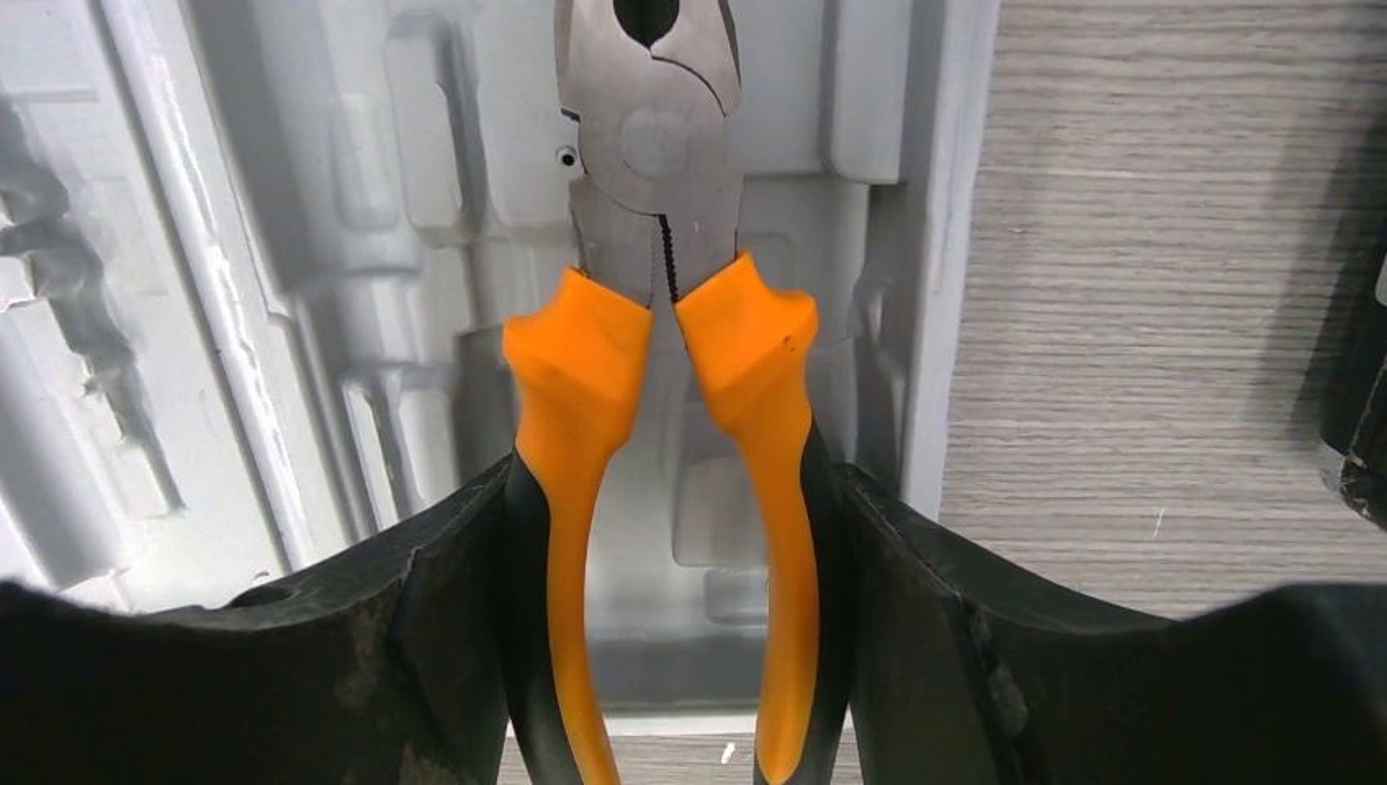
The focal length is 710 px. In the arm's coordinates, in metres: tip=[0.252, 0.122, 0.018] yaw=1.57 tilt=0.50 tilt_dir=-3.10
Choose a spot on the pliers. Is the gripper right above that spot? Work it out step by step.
Pliers: at (646, 148)
Where the gripper would land: (683, 474)
Gap right in the image ≈ -0.003 m
Gap up in the image ≈ 0.067 m
Image right, in the arm's axes = (cos(yaw), sin(yaw)) = (cos(1.57), sin(1.57)) = (0.001, 1.000)
Image up, in the arm's axes = (-sin(yaw), cos(yaw)) = (-1.000, 0.001)
Move = gap right × image right + gap up × image up = -0.003 × (0.001, 1.000) + 0.067 × (-1.000, 0.001) = (-0.067, -0.003) m
Goal = tip + move = (0.252, 0.122) + (-0.067, -0.003) = (0.185, 0.119) m
Length of the move = √((-0.067)² + (-0.003)²) = 0.067 m
Lined up (within 0.02 m)? 0.067 ≥ 0.02, so no
